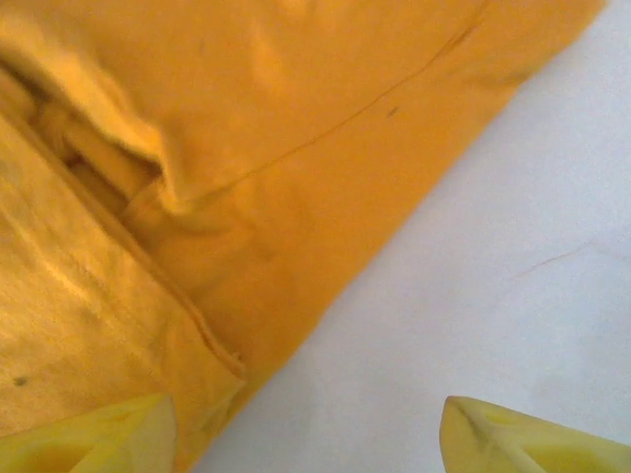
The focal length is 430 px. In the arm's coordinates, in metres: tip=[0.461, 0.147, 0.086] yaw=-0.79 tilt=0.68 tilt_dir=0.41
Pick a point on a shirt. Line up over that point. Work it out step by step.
Shirt: pixel (230, 164)
Spot straight below the gripper: (260, 383)
Offset right in the picture: about -0.013 m
Offset up in the picture: about 0.079 m
Picture right, in the arm's axes = (cos(yaw), sin(yaw)) = (cos(-0.79), sin(-0.79)) = (0.704, -0.710)
Picture up, in the arm's axes = (-sin(yaw), cos(yaw)) = (0.710, 0.704)
Move = offset right * picture right + offset up * picture up = -0.013 * (0.704, -0.710) + 0.079 * (0.710, 0.704) = (0.047, 0.065) m
New position = tip + move = (0.461, 0.147) + (0.047, 0.065) = (0.508, 0.212) m
Distance to move = sqrt(0.047^2 + 0.065^2) = 0.080 m
Lined up before the move (within 0.02 m)? 0.080 >= 0.02, so no
